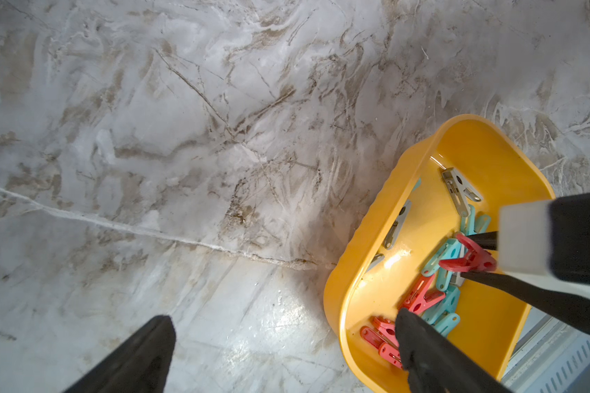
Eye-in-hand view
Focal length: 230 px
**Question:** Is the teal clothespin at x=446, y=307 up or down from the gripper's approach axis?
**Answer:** Down

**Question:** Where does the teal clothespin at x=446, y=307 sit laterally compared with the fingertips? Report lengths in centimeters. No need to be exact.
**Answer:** Right 18 cm

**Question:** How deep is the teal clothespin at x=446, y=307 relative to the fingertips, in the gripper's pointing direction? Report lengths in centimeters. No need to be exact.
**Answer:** ~11 cm

